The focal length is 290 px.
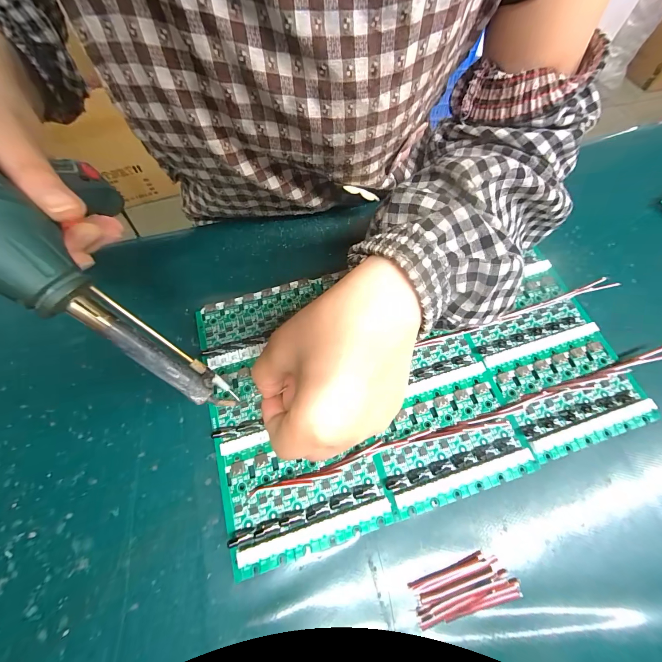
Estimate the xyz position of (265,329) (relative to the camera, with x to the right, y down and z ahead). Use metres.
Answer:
(-0.054, -0.002, 0.237)

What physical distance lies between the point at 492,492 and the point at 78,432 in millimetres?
287

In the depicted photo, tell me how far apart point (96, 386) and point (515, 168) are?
324 millimetres

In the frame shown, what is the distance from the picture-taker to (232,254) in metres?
0.269

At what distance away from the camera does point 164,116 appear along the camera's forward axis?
0.561ft

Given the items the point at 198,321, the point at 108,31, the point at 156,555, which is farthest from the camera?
the point at 198,321

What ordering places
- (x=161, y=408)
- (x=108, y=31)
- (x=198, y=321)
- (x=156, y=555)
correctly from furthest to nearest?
(x=198, y=321) → (x=161, y=408) → (x=156, y=555) → (x=108, y=31)

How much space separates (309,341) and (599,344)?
234 mm

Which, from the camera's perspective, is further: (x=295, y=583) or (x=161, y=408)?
(x=161, y=408)

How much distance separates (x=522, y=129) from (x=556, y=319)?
0.145 meters

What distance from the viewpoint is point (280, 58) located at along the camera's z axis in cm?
15.0

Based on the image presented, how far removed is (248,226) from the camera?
280 mm

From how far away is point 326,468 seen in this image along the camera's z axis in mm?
194

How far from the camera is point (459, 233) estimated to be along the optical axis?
0.156 metres

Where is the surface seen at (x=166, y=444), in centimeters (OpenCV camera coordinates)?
(-11.6, 8.0, 20.5)

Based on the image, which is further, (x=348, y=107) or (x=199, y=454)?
(x=199, y=454)

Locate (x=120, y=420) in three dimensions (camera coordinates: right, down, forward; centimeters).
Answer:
(-15.3, 6.5, 21.1)

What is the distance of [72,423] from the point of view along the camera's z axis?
0.209m

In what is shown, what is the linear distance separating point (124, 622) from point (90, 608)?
0.071ft

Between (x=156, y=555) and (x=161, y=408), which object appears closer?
(x=156, y=555)

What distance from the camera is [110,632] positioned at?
0.165m

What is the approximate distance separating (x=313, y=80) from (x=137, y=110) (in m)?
0.106

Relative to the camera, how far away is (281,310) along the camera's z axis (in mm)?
243
